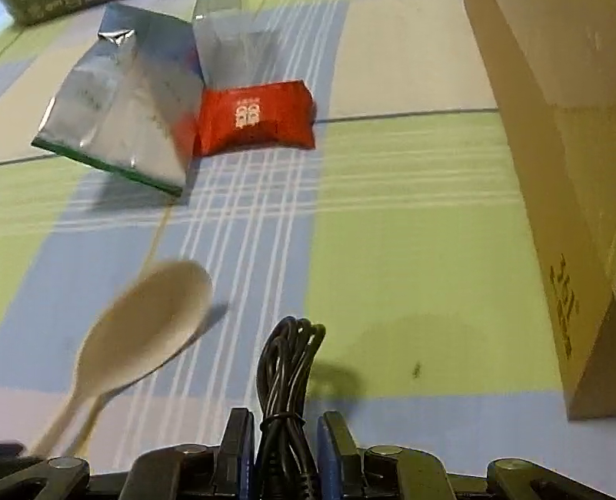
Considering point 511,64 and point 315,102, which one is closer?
point 511,64

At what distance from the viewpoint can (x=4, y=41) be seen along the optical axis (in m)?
0.524

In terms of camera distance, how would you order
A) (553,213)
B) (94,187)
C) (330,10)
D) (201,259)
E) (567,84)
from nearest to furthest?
(567,84) → (553,213) → (201,259) → (94,187) → (330,10)

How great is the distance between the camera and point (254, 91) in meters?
0.299

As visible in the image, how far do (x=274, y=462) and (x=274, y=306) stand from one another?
0.336 feet

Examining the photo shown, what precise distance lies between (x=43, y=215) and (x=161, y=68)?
104 mm

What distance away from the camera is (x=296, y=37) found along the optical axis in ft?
1.267

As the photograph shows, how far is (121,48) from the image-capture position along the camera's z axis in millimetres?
293

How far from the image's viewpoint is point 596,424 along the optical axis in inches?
6.41

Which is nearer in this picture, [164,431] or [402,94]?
[164,431]

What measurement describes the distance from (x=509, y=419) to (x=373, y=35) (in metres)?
0.283

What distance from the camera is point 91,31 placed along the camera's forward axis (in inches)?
18.87

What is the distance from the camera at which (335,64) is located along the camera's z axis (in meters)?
0.350

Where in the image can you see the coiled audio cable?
(288, 372)

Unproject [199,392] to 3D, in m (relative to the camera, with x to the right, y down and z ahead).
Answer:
(-0.038, 0.050, 0.197)

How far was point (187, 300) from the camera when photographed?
22.1 cm

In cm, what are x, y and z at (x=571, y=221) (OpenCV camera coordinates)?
(7.8, -0.9, 15.9)

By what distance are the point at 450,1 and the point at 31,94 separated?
13.03 inches
